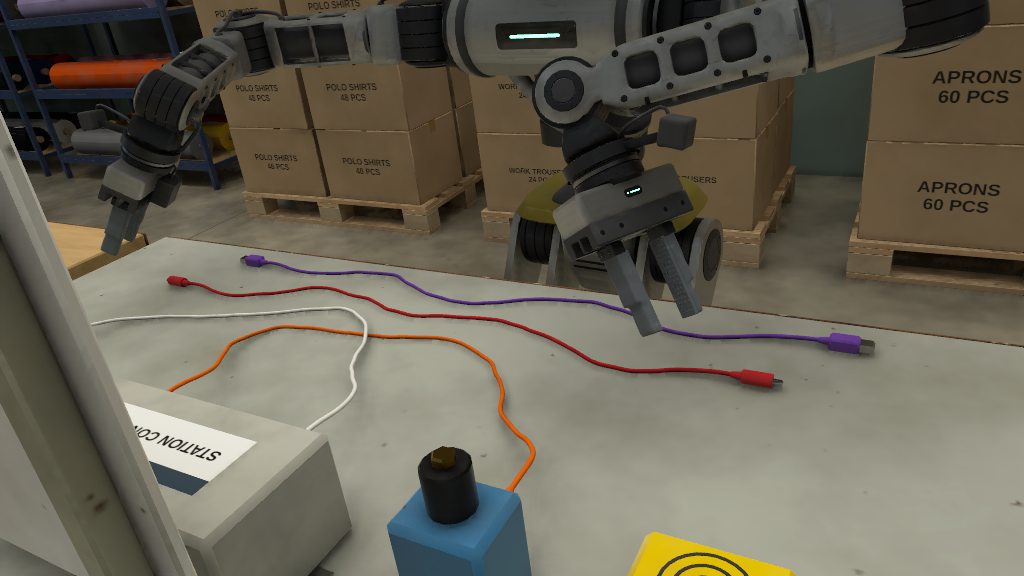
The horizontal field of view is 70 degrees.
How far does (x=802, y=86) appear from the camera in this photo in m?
3.43

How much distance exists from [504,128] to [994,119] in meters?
1.70

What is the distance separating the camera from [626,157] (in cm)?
62.3

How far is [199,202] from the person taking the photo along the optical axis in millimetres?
4368

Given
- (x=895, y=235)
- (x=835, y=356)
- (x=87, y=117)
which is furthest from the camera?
(x=895, y=235)

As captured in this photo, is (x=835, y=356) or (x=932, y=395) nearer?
(x=932, y=395)

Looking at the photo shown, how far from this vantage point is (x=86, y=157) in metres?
5.05

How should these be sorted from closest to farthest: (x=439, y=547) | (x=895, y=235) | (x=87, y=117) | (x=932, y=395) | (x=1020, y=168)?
1. (x=439, y=547)
2. (x=932, y=395)
3. (x=87, y=117)
4. (x=1020, y=168)
5. (x=895, y=235)

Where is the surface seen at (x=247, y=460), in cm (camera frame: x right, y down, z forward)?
(-18.8, 12.3, 52.0)

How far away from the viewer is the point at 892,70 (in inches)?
89.97

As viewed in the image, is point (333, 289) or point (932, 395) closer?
point (932, 395)

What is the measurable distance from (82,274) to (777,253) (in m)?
2.41

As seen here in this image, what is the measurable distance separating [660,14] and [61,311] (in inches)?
29.96

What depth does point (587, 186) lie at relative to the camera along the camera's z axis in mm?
627

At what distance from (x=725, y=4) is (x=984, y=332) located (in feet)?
6.30

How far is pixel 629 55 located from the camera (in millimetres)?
610

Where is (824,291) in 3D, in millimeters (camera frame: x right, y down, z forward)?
(1089, 12, 2552)

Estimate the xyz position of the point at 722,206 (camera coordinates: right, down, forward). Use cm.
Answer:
(78.6, -30.4, 273.5)

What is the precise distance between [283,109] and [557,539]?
11.112 feet

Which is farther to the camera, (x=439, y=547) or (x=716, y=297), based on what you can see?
(x=716, y=297)

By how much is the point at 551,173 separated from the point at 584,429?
2.44m

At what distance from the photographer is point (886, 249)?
2.52 meters

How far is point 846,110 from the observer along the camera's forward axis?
11.127 feet
